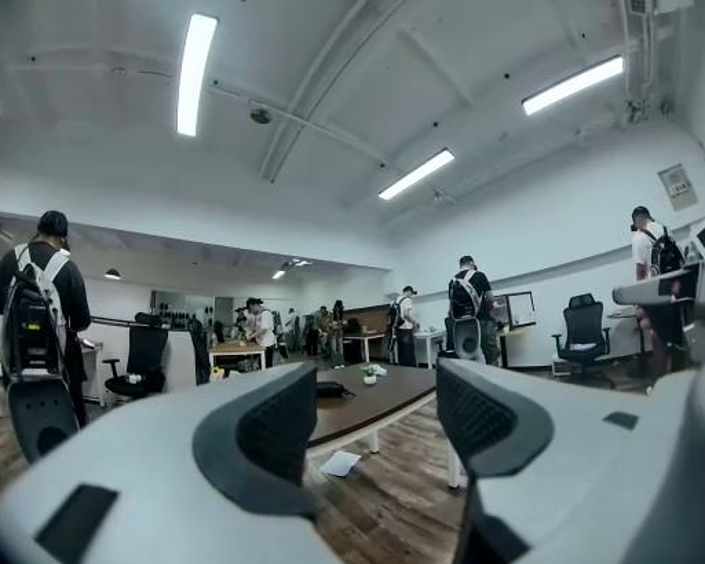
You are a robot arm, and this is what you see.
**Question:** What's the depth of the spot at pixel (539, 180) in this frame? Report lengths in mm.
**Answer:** roughly 2174 millimeters

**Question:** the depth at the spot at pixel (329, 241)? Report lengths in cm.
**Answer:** roughly 371.3 centimeters

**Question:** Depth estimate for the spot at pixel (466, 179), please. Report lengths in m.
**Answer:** roughly 2.946 meters

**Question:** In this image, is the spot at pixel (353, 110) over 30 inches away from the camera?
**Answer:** yes

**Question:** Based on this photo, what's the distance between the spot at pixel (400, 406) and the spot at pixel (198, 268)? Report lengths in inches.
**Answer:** roughly 228.4 inches

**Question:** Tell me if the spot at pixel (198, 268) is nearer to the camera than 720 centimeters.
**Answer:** yes

